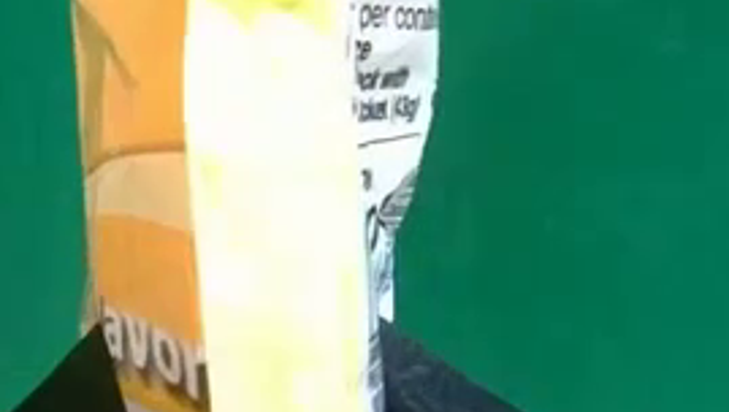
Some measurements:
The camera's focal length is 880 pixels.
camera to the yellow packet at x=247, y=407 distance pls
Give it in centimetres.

6.9

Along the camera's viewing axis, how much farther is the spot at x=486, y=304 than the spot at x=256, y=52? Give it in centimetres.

17.3

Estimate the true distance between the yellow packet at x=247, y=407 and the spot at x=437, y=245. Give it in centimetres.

17.9

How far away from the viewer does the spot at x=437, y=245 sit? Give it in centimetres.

24.6

